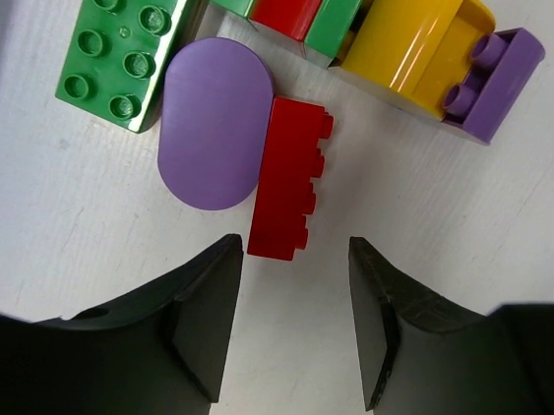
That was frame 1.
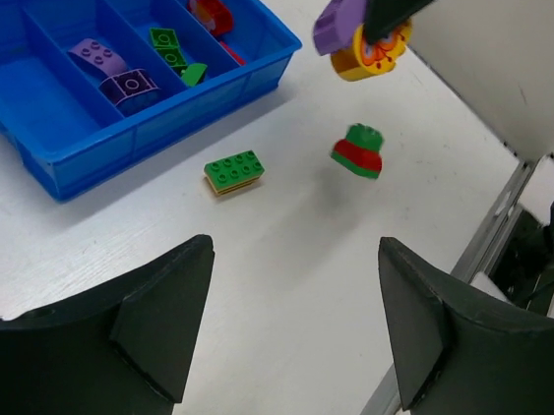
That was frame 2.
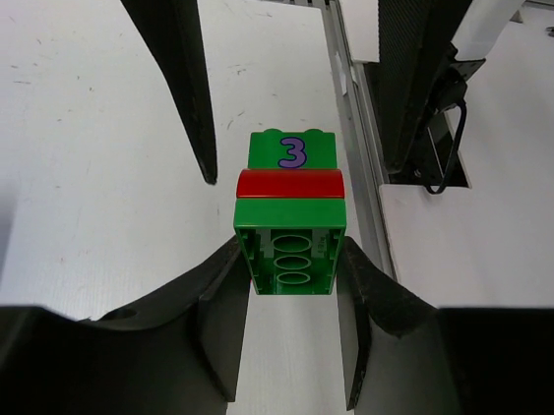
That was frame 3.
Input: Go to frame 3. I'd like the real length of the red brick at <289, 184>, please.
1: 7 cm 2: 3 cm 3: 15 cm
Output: 2
